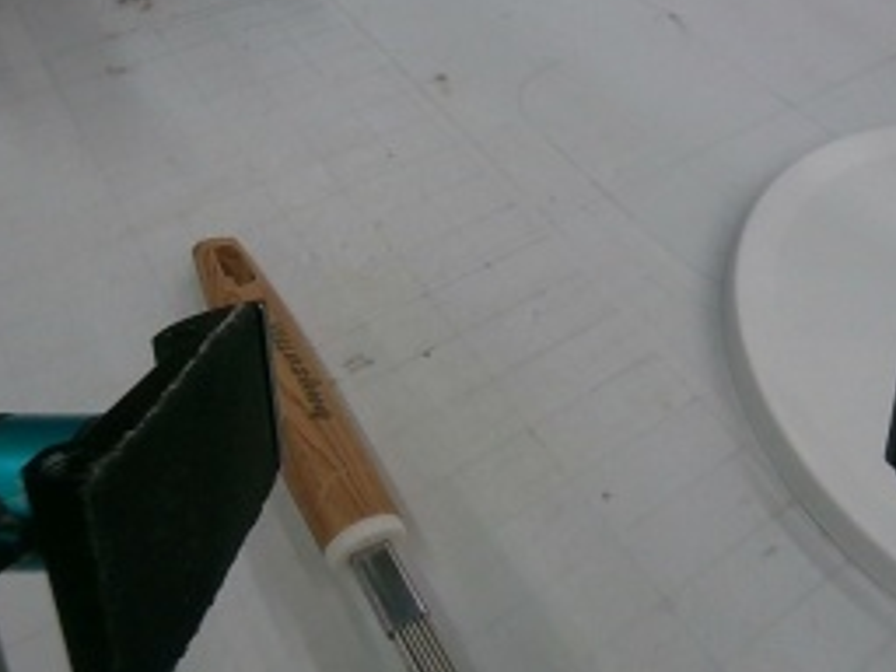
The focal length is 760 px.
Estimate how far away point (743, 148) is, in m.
0.300
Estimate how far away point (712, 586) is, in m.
0.193
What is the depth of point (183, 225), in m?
0.266
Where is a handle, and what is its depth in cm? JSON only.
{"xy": [330, 474], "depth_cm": 18.3}
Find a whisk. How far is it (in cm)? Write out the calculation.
Pixel: (351, 516)
Opposite edges: (303, 511), (375, 474)
Size in the image = √((375 - 303)² + (511 - 474)²) = 81 px
Real size ≈ 1.9 cm
Depth = focal length · real size / size in the image = 760 · 1.9 / 81 = 17.8 cm
